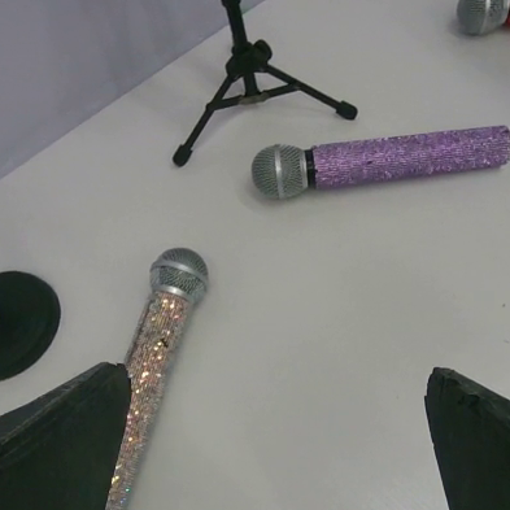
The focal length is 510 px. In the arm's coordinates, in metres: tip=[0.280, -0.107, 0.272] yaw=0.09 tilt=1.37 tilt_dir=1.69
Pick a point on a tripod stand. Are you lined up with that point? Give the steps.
Tripod stand: at (251, 57)
Spot straight below the gripper: (330, 503)
Offset right in the image ≈ -0.056 m
Offset up in the image ≈ 0.405 m
Image right, in the arm's axes = (cos(yaw), sin(yaw)) = (cos(0.09), sin(0.09)) = (0.996, 0.090)
Image up, in the arm's axes = (-sin(yaw), cos(yaw)) = (-0.090, 0.996)
Move = offset right × image right + offset up × image up = -0.056 × (0.996, 0.090) + 0.405 × (-0.090, 0.996) = (-0.092, 0.398) m
Goal = tip + move = (0.280, -0.107) + (-0.092, 0.398) = (0.188, 0.291) m
Length of the move = √((-0.092)² + 0.398²) = 0.408 m
Lined up (within 0.02 m)? 0.408 ≥ 0.02, so no
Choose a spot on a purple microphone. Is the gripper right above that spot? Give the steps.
Purple microphone: at (284, 169)
Spot straight below the gripper: (330, 503)
Offset right in the image ≈ -0.026 m
Offset up in the image ≈ 0.278 m
Image right, in the arm's axes = (cos(yaw), sin(yaw)) = (cos(0.09), sin(0.09)) = (0.996, 0.090)
Image up, in the arm's axes = (-sin(yaw), cos(yaw)) = (-0.090, 0.996)
Move = offset right × image right + offset up × image up = -0.026 × (0.996, 0.090) + 0.278 × (-0.090, 0.996) = (-0.051, 0.275) m
Goal = tip + move = (0.280, -0.107) + (-0.051, 0.275) = (0.229, 0.168) m
Length of the move = √((-0.051)² + 0.275²) = 0.280 m
Lined up (within 0.02 m)? 0.280 ≥ 0.02, so no
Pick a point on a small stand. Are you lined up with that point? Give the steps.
Small stand: at (3, 321)
Spot straight below the gripper: (330, 503)
Offset right in the image ≈ -0.289 m
Offset up in the image ≈ 0.158 m
Image right, in the arm's axes = (cos(yaw), sin(yaw)) = (cos(0.09), sin(0.09)) = (0.996, 0.090)
Image up, in the arm's axes = (-sin(yaw), cos(yaw)) = (-0.090, 0.996)
Move = offset right × image right + offset up × image up = -0.289 × (0.996, 0.090) + 0.158 × (-0.090, 0.996) = (-0.302, 0.131) m
Goal = tip + move = (0.280, -0.107) + (-0.302, 0.131) = (-0.022, 0.024) m
Length of the move = √((-0.302)² + 0.131²) = 0.329 m
Lined up (within 0.02 m)? 0.329 ≥ 0.02, so no
